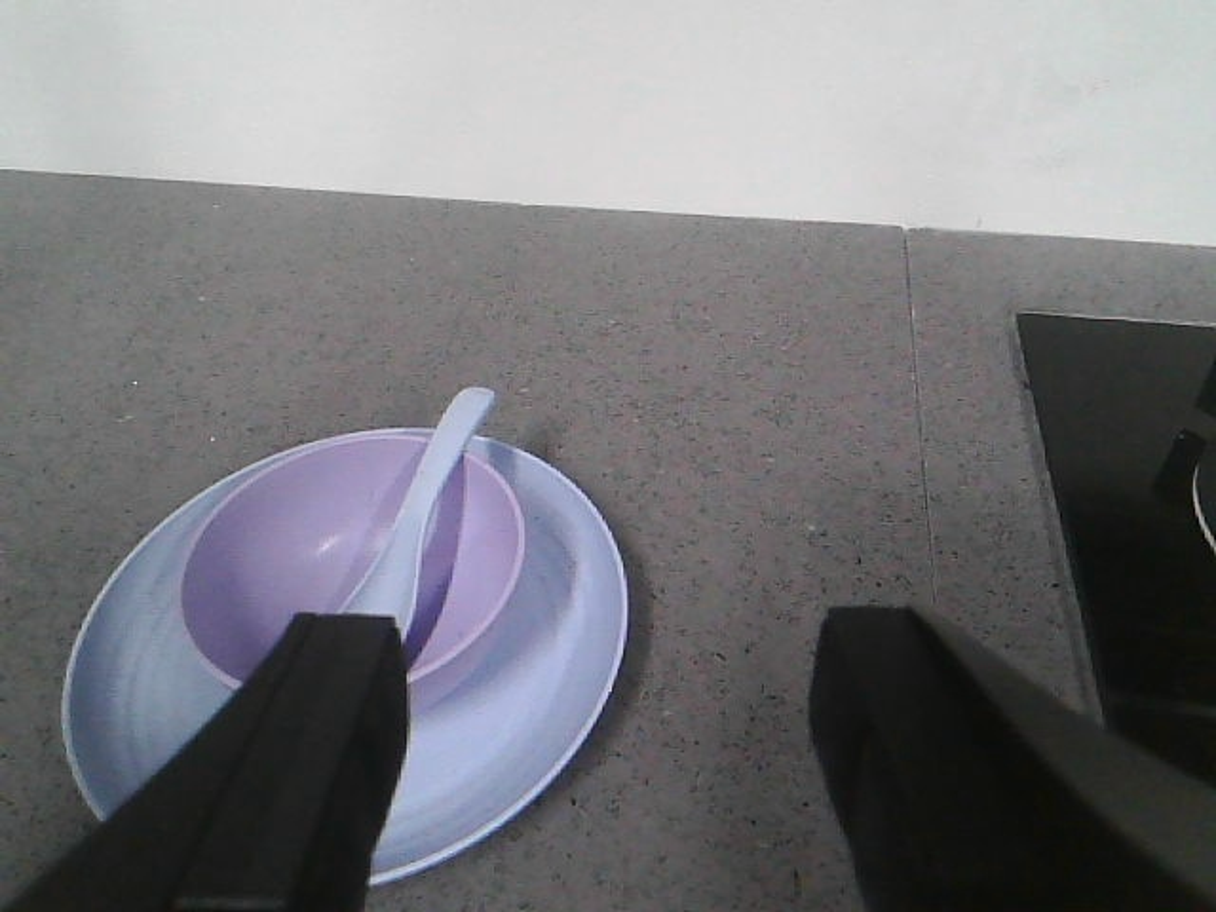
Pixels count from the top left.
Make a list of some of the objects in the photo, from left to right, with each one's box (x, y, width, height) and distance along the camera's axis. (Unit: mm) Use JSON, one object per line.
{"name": "light blue plate", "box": [63, 439, 564, 445], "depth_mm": 374}
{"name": "purple bowl", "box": [180, 431, 344, 255], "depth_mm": 429}
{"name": "black stove", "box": [1018, 314, 198, 469], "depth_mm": 508}

